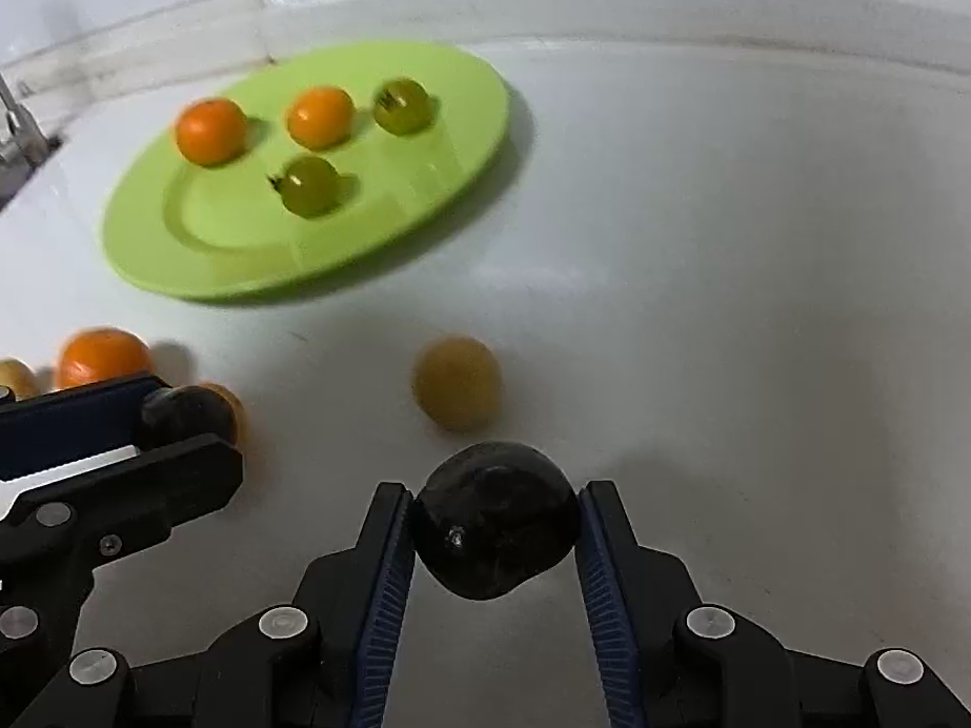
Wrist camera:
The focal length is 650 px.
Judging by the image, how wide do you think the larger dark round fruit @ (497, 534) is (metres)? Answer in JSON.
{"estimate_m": 0.030}
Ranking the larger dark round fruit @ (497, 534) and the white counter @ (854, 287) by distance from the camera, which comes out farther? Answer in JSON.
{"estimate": "white counter"}
